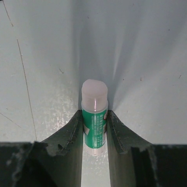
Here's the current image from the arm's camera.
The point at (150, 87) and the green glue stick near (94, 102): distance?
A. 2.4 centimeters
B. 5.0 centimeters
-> B
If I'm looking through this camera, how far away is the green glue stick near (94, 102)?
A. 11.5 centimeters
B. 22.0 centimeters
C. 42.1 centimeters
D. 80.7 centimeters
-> A
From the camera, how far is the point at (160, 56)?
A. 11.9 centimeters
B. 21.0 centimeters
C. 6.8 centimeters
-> A
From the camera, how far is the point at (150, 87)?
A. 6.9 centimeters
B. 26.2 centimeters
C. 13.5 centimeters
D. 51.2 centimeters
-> C
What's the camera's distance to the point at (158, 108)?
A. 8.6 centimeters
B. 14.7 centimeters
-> B
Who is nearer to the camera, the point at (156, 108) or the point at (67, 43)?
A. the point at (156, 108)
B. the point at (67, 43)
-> B
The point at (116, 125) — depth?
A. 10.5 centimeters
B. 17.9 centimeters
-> A
